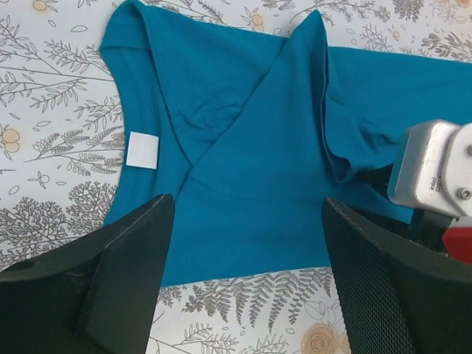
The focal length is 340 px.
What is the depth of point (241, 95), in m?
0.298
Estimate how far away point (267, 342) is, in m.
0.299
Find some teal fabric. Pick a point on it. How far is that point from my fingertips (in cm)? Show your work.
Where the fingertips would meet: pixel (244, 203), depth: about 14.9 cm
Teal fabric: pixel (267, 123), depth: about 30.4 cm
Ahead = object depth - fingertip depth = 30.4 - 14.9 = 15.5 cm
Right of the fingertips: about 1.9 cm
Down from the fingertips: about -5.2 cm
Total distance = sqrt(ahead^2 + right^2 + down^2) = sqrt(15.5^2 + 1.9^2 + (-5.2)^2) = 16.5 cm
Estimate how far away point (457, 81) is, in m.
0.400
